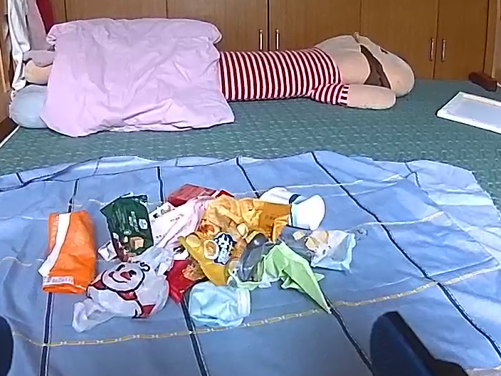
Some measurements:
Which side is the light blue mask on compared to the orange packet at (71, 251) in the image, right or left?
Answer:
right
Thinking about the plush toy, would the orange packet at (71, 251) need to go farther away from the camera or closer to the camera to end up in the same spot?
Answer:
farther
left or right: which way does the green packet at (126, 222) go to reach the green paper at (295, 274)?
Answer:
right
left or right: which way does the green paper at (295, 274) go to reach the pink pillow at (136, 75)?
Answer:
left
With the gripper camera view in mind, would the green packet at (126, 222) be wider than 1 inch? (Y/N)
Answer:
Y
